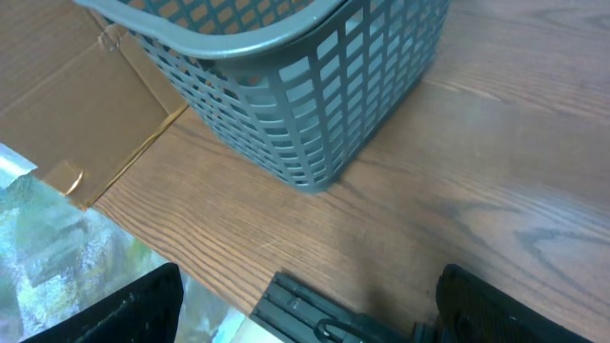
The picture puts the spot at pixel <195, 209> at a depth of 47cm.
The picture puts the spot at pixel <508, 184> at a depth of 40cm.
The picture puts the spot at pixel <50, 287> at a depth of 52cm.
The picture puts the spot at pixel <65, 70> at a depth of 42cm.
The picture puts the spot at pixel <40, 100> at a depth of 41cm.
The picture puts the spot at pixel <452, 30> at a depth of 58cm.
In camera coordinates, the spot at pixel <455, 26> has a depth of 59cm.
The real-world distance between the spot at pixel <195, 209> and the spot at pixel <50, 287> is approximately 30cm.
